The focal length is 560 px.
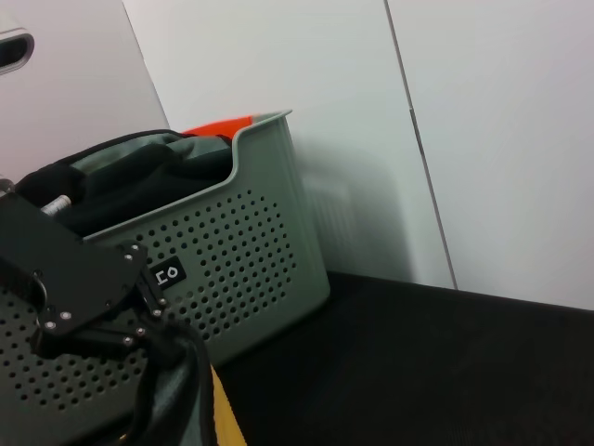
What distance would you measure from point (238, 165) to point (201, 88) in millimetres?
315

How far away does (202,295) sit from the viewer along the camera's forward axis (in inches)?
18.95

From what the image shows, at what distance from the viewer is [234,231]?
0.488 meters

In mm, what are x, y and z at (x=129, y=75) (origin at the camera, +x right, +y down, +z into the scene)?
(-248, -213, 809)

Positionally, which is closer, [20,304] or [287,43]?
[20,304]

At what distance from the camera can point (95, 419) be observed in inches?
18.24

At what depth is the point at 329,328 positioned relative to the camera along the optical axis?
520 millimetres

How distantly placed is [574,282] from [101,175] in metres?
0.407

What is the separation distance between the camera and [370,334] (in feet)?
1.595

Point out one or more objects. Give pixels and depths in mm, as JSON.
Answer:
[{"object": "white wall", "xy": [464, 139], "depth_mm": 498}, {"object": "storage box", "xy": [241, 251], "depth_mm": 495}]

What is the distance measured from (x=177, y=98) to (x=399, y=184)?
0.384 m

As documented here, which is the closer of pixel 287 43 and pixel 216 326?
pixel 216 326

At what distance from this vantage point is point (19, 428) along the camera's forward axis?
43.4 centimetres

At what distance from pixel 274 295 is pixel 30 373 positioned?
0.678 ft

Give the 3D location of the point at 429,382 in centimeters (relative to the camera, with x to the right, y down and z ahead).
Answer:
(8.9, 11.2, 40.0)

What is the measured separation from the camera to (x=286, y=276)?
1.717 ft

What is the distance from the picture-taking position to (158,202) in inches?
17.86
